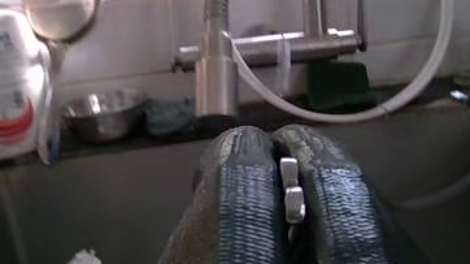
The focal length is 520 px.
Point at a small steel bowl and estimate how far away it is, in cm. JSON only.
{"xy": [99, 117], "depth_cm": 48.7}
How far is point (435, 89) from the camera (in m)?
0.530
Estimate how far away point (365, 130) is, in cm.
50.5
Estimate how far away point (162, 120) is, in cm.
49.5
